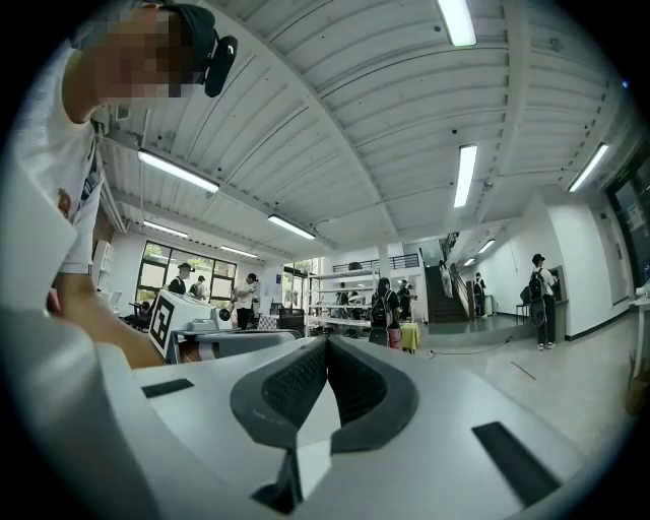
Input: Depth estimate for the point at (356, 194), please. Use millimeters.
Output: 2582 millimeters
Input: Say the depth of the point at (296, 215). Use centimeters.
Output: 327.1 centimeters
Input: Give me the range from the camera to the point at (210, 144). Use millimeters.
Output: 1471 millimeters
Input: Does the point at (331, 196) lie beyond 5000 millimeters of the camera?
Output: no
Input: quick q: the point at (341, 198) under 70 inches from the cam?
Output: no
